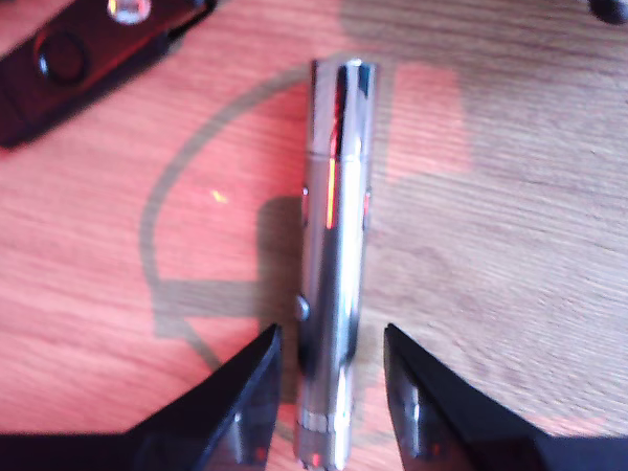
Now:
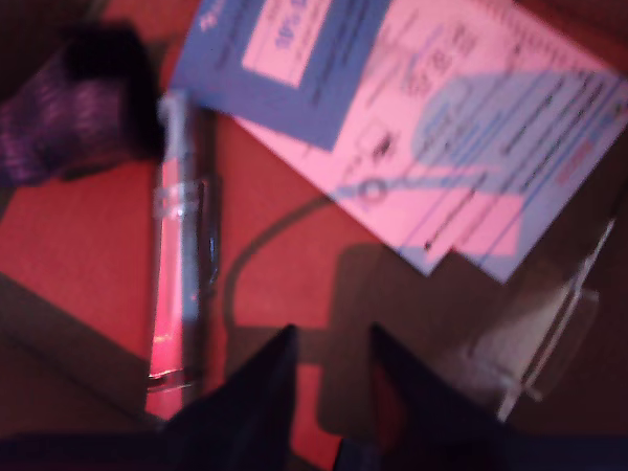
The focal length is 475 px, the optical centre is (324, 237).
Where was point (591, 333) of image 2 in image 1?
out of view
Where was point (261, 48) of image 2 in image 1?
out of view
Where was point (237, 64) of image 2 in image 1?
out of view
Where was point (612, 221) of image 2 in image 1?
out of view
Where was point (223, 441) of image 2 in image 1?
on the gripper
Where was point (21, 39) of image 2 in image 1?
out of view
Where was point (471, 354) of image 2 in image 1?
out of view
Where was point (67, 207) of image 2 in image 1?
out of view
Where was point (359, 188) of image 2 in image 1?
out of view
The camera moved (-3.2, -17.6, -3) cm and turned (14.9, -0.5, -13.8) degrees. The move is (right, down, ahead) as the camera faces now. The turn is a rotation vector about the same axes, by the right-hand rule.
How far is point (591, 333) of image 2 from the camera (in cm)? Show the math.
Same point in image 1: out of view, so can't triangulate
Estimated depth ≈ 16.0 cm
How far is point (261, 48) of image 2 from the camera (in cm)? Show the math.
Same point in image 1: out of view, so can't triangulate
Estimated depth ≈ 17.3 cm
